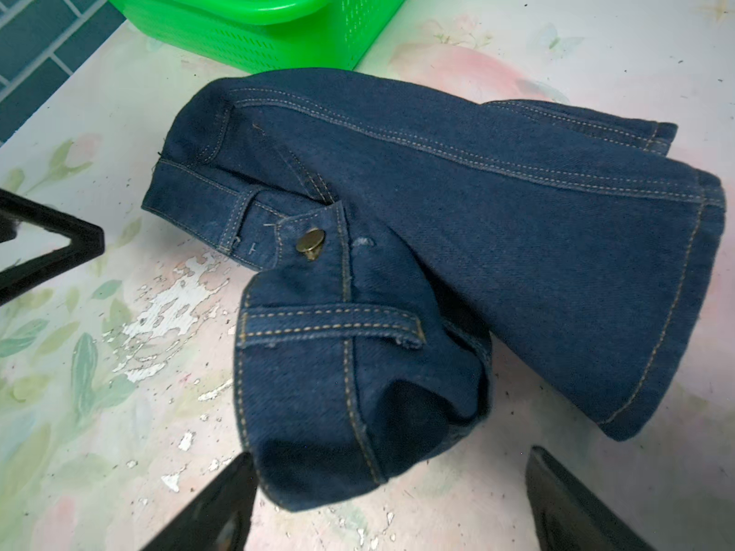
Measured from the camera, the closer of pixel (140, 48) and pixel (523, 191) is pixel (523, 191).
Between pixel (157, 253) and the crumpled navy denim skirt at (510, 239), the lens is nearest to the crumpled navy denim skirt at (510, 239).
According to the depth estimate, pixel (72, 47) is 449 millimetres from the camera.
